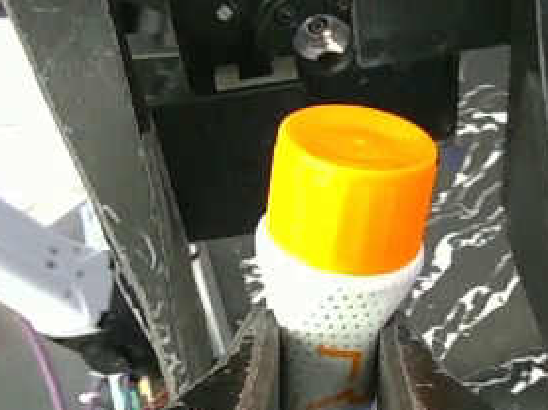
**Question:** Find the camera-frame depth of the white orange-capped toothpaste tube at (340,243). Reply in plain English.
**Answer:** The white orange-capped toothpaste tube at (340,243) is at a depth of 12.2 centimeters.

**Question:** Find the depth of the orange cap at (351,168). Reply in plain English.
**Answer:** The orange cap at (351,168) is at a depth of 11.7 centimeters.

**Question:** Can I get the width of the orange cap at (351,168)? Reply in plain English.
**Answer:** The orange cap at (351,168) measures 2.5 centimeters across.

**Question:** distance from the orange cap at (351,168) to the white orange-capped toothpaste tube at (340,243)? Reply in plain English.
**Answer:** The distance of the orange cap at (351,168) from the white orange-capped toothpaste tube at (340,243) is about 1.3 centimeters.

